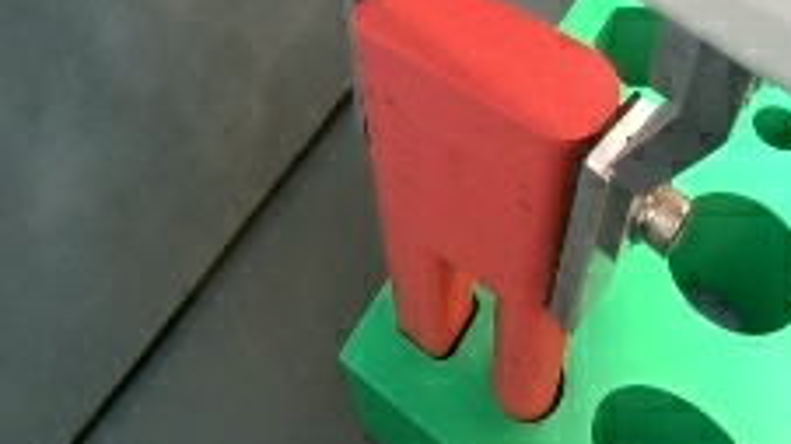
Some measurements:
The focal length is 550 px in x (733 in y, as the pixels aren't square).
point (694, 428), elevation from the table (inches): 1.6
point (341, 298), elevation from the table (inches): 0.0
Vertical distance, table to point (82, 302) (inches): 1.2
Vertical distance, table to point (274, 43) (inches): 1.5
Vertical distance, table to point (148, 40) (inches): 2.7
